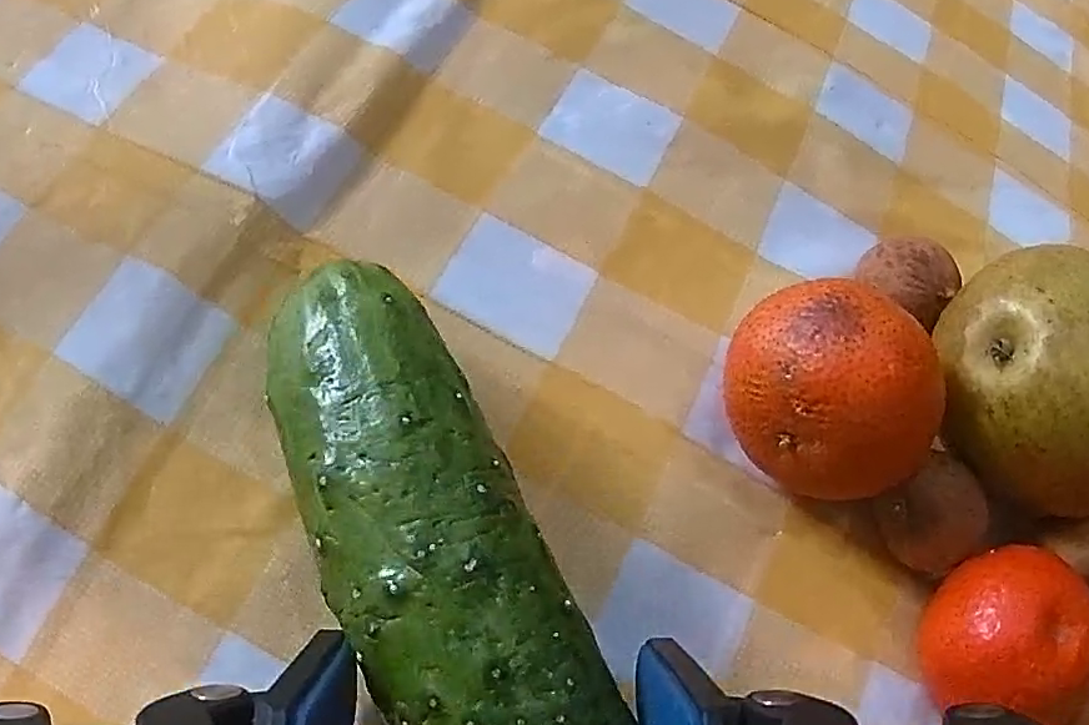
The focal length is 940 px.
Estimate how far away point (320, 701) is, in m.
0.12
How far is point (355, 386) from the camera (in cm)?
15.1
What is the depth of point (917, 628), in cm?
19.4
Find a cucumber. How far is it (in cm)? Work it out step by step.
Location: (483, 669)
Edge pixels: (362, 663), (556, 567)
Apparent size = √((556 - 362)² + (663 - 567)²) = 216 px
Real size ≈ 3.3 cm
Distance from the camera = focal length × real size / apparent size = 940 × 3.3 / 216 = 14.4 cm
